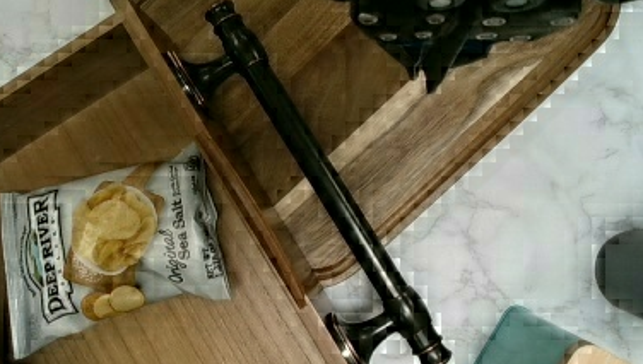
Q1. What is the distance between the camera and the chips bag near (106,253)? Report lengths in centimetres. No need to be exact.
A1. It's roughly 39cm from the lens.

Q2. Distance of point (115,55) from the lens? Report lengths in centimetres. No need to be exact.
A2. I'd estimate 43cm.

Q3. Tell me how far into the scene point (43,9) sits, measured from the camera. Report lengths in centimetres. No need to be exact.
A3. I'd estimate 48cm.

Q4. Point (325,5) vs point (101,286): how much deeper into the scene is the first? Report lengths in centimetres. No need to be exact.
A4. About 7cm.

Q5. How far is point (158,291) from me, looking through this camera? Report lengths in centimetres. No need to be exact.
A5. Estimated at 41cm.

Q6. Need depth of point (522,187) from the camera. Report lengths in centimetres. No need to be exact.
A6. The depth is 46cm.

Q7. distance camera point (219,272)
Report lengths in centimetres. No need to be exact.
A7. I'd estimate 41cm.

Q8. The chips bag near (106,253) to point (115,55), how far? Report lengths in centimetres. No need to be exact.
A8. Approximately 16cm.

